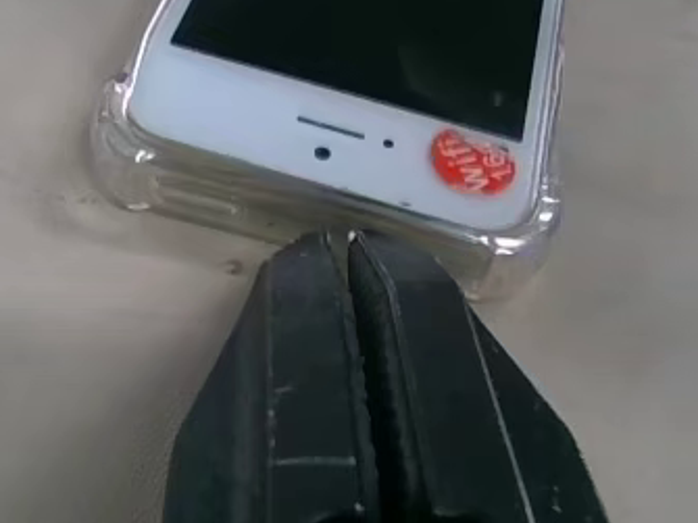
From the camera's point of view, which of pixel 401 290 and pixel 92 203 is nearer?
pixel 401 290

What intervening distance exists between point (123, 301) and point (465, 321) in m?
0.049

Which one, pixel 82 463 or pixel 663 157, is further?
pixel 663 157

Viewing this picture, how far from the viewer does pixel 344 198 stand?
105mm

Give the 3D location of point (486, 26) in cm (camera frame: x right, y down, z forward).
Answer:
(2.0, -3.6, 12.5)

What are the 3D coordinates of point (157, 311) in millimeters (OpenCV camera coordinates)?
(-25, 6, 104)

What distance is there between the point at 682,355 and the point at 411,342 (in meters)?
0.060

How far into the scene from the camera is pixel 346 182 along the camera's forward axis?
106 mm

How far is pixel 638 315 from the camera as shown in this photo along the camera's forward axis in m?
0.118

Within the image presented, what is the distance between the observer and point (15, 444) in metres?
0.089

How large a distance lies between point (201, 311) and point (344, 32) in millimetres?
46

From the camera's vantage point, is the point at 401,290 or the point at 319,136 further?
the point at 319,136

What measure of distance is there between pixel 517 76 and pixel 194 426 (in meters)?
0.077

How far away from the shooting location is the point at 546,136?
11.6 centimetres

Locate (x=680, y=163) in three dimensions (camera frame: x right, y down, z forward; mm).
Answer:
(51, -15, 133)

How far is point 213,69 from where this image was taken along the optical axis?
4.30 inches

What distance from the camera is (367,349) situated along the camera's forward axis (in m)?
0.073

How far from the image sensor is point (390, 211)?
0.347ft

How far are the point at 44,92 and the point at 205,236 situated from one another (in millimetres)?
33

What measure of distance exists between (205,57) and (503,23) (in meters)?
0.046

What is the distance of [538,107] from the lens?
11.9cm
